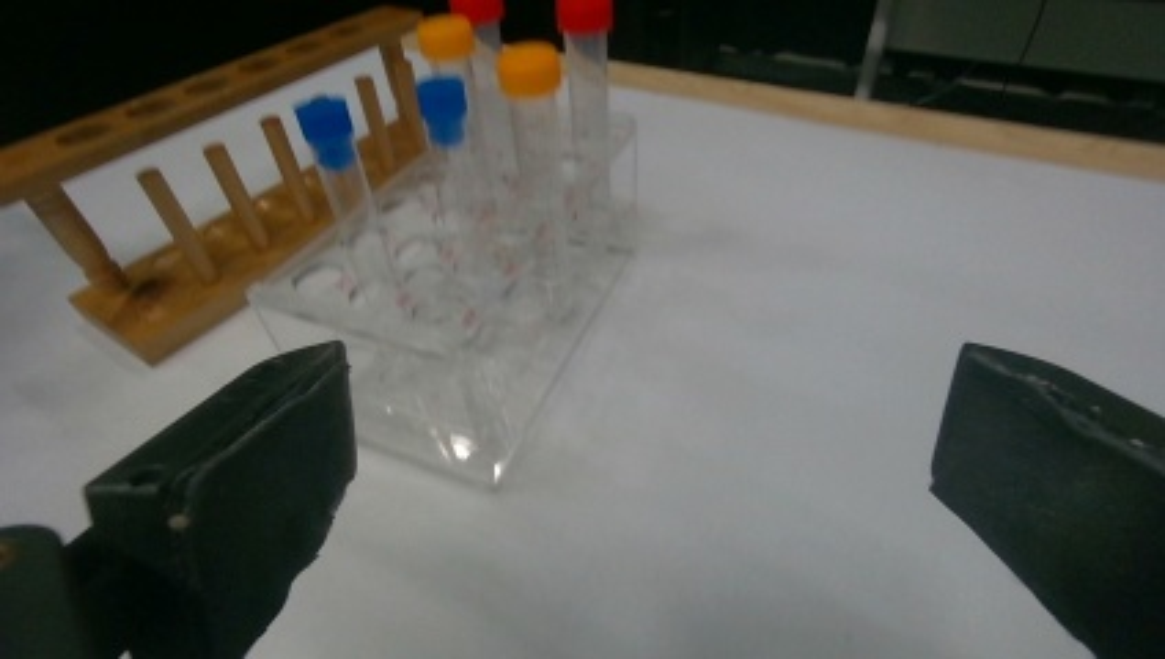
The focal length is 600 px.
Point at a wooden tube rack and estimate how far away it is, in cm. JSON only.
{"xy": [155, 300], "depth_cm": 28.6}
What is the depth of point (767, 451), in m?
0.220
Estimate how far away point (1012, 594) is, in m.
0.177
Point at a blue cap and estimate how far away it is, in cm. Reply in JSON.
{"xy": [443, 102], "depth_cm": 19.1}
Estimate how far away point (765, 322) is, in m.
0.269
